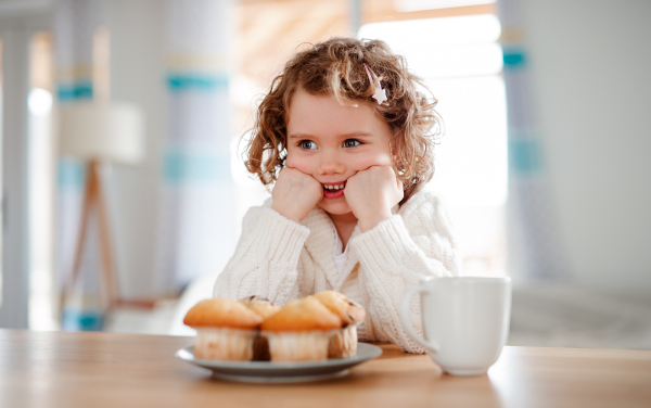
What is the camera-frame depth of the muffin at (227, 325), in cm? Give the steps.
Opposite edges: (183, 321), (262, 321)
Real span across the view ≈ 8.3 cm
Apparent span = 262 − 183 = 79 px
Focal length ≈ 570 px
Depth = focal length × real span ÷ apparent span = 570 × 8.3 ÷ 79 = 59.9 cm
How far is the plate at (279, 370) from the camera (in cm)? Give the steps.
Opposite edges: (178, 357), (382, 352)
Real span across the view ≈ 20.3 cm
Apparent span = √((382 − 178)² + (357 − 352)²) = 204 px
Depth = focal length × real span ÷ apparent span = 570 × 20.3 ÷ 204 = 56.7 cm
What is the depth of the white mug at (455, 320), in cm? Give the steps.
Opposite edges: (400, 319), (510, 319)
Real span across the view ≈ 11.9 cm
Apparent span = 510 − 400 = 110 px
Depth = focal length × real span ÷ apparent span = 570 × 11.9 ÷ 110 = 61.7 cm
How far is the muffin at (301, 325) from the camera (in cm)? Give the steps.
Opposite edges: (261, 327), (341, 327)
Real span across the view ≈ 8.2 cm
Apparent span = 341 − 261 = 80 px
Depth = focal length × real span ÷ apparent span = 570 × 8.2 ÷ 80 = 58.4 cm
